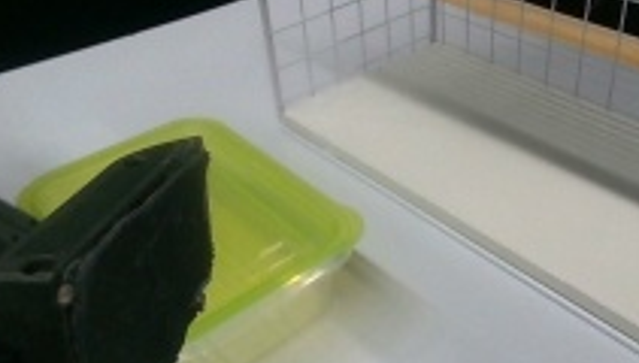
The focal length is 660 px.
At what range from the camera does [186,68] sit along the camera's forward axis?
55.9cm

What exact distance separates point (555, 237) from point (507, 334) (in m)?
0.06

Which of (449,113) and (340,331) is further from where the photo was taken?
(449,113)

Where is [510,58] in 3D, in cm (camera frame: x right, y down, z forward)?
(14.9, -9.5, 49.4)

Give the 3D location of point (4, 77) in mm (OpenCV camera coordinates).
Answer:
(-254, -87, 571)

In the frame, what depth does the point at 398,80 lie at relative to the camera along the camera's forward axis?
0.48m

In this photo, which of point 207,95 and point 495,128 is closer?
point 495,128

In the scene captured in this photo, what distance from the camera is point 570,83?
1.484 ft

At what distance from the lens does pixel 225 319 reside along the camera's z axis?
0.29m

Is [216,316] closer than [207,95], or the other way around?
[216,316]

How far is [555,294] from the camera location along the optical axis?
31.2 centimetres

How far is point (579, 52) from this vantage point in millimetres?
492

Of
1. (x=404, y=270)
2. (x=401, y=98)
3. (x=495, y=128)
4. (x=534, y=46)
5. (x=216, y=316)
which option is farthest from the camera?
(x=534, y=46)

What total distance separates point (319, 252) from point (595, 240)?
0.462 feet

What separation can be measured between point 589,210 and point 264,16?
0.759 ft

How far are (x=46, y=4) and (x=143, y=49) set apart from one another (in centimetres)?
28.1

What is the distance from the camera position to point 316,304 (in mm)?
332

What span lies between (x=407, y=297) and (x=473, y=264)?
0.04 meters

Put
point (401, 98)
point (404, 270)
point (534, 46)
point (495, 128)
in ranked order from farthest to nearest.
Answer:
point (534, 46) → point (401, 98) → point (495, 128) → point (404, 270)

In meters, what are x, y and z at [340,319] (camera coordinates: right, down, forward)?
(0.012, 0.066, 0.323)

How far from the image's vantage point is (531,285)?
32.1 centimetres

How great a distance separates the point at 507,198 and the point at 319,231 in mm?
109

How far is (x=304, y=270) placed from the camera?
29.7 centimetres
